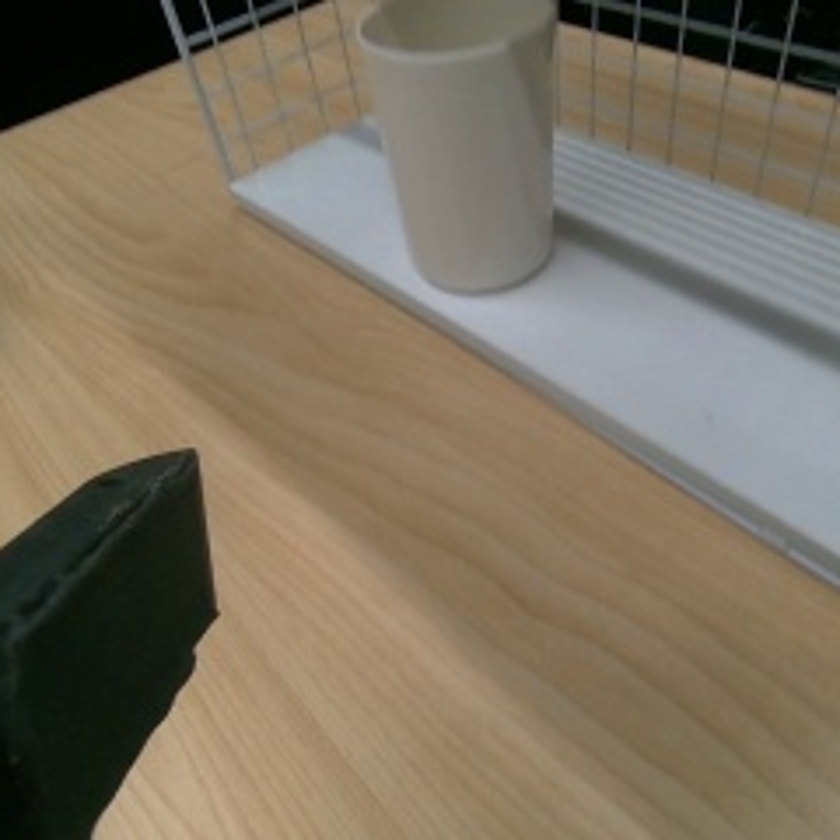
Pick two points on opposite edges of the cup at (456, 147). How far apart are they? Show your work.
True size: about 6.3 cm
Edge pixels: (383, 147), (551, 147)
Size in the image = 551 - 383 = 168 px
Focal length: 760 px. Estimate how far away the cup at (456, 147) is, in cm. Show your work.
Distance from the camera = focal length * true size / size in the image = 760 * 6.3 / 168 = 28.5 cm
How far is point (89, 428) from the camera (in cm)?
31.6
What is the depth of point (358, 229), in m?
0.37
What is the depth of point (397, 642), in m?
0.24
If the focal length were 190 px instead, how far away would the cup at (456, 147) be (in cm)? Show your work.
Distance from the camera = focal length * true size / size in the image = 190 * 6.3 / 168 = 7.1 cm
